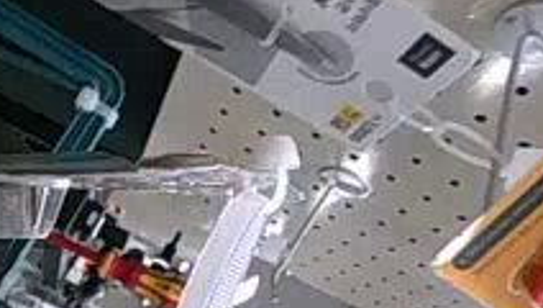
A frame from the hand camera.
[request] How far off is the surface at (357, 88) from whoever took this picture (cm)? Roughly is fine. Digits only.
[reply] 20
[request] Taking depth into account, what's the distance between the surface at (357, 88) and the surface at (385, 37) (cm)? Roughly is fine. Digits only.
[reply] 3
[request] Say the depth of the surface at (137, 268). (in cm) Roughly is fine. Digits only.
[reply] 48
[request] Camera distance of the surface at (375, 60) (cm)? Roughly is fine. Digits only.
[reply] 19
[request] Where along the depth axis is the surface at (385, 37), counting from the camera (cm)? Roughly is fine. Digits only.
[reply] 18
